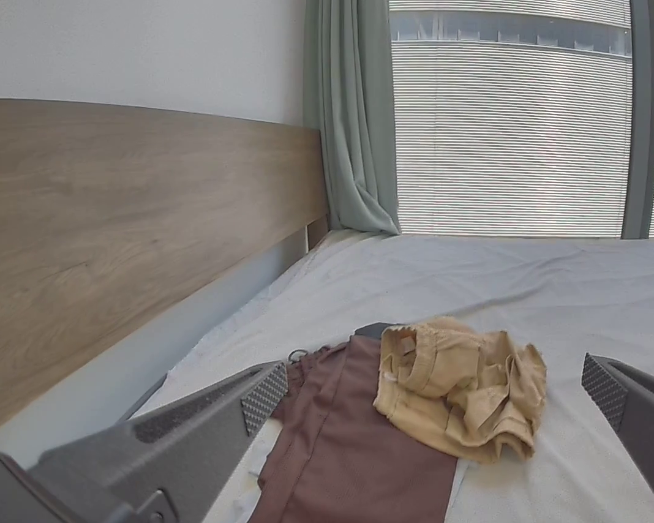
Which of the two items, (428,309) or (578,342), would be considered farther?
(428,309)

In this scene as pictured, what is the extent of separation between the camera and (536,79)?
1.092m

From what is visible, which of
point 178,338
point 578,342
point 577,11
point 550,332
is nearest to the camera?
point 578,342

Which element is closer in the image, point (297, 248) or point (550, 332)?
point (550, 332)

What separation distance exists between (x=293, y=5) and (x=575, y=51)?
1353 mm

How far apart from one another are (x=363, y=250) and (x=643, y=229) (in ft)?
4.570

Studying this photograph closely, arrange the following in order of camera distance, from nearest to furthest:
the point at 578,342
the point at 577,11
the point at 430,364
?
the point at 430,364 < the point at 578,342 < the point at 577,11

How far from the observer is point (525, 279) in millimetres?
861

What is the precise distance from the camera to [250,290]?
99.5 cm

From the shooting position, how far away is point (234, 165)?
0.854m

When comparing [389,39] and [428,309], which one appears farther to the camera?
[389,39]

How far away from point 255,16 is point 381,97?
0.605 m

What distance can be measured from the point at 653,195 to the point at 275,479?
1.811 metres

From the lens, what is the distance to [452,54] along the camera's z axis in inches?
46.33

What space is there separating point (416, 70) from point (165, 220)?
1.224 metres

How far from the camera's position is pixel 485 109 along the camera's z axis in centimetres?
121.4

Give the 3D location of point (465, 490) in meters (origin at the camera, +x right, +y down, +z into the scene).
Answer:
(0.151, 0.302, 0.341)

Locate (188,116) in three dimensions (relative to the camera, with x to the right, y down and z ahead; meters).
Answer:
(-0.330, -0.309, 0.677)

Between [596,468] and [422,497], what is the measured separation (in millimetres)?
243

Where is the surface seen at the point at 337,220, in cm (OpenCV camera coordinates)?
(4.6, -18.5, 147.4)

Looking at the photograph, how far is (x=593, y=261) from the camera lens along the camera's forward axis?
0.909 metres

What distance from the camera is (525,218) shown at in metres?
1.320

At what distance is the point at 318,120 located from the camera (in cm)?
133.3
